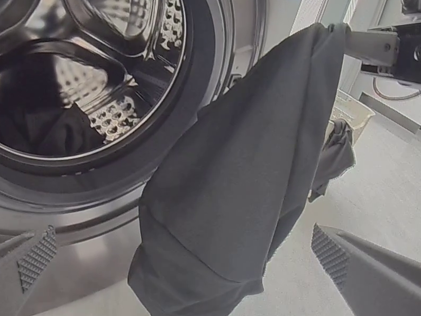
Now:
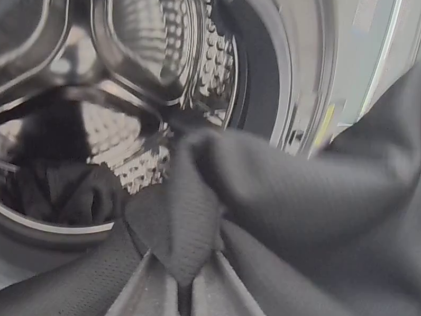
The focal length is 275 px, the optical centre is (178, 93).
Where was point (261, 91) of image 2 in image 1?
[202, 43]
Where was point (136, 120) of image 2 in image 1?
[103, 72]
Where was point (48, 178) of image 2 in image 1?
[26, 120]
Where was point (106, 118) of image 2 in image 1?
[76, 71]
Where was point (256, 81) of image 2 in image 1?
[198, 35]
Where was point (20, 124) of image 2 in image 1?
out of view
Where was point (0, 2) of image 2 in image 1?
out of view
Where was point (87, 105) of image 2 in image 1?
[58, 58]
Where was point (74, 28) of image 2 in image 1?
out of view
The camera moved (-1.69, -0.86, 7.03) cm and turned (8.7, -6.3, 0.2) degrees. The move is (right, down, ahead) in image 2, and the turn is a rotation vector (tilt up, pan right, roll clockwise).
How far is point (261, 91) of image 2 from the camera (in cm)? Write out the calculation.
In image 1: (202, 43)
Lens distortion: small
Corrected for the turn = (202, 43) rotated by (-8.7, 6.3, -0.2) degrees = (232, 85)
Shift in x = 232 − 261 = -29 px
Pixels from centre = 232 − 178 = 54 px
Depth = (focal length × move right − pixels from centre × move ahead) / shift = (275 × (-1.69) − 54 × 7.03) / (-29) = (-464.75 − 379.62) / (-29) = -844.37 / (-29) = 29.1 cm
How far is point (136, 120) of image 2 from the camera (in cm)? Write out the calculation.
In image 1: (103, 72)
Lens distortion: small
Corrected for the turn = (103, 72) rotated by (-8.7, 6.3, -0.2) degrees = (135, 114)
Shift in y = 114 − 120 = -6 px, too small to triangulate
Depth by eye ≈ 55.3 cm
